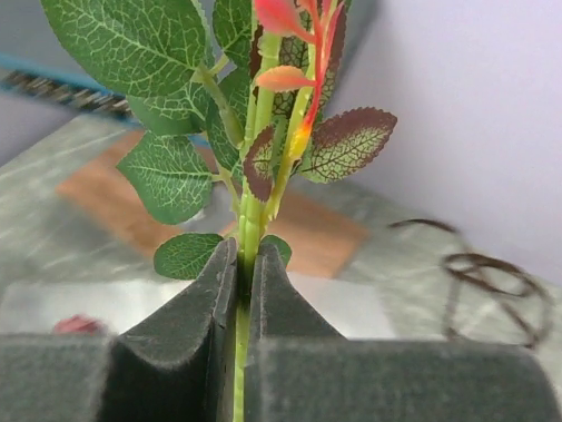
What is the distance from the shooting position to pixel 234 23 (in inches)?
4.37

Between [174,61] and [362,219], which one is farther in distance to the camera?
[362,219]

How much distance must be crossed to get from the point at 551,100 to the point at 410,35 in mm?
173

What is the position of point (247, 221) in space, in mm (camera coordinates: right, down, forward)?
(-9, 2, 125)

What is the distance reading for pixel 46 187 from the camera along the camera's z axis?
0.77m

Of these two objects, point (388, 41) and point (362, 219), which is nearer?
point (388, 41)

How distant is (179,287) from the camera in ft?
2.15

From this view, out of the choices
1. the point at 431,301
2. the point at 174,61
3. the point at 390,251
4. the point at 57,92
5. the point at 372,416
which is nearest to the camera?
the point at 372,416

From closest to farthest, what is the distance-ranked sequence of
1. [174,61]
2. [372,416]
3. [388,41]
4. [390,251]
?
[372,416] → [174,61] → [388,41] → [390,251]

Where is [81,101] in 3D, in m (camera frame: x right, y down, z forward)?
(-0.187, -0.102, 0.442)

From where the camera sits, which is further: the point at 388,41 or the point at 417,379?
the point at 388,41

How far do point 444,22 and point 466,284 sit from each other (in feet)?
1.13

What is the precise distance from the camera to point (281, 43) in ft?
0.33

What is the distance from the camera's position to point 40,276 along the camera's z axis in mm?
665

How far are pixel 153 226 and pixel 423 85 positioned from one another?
0.42 m

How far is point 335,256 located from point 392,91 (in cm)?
23.6

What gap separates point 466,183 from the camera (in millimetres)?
657

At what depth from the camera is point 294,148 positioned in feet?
0.38

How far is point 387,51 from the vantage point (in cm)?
60.4

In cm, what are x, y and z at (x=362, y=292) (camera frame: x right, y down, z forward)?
(10.7, 10.7, 65.0)

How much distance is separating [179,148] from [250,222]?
1.42 inches

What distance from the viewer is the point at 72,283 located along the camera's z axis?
2.158 ft
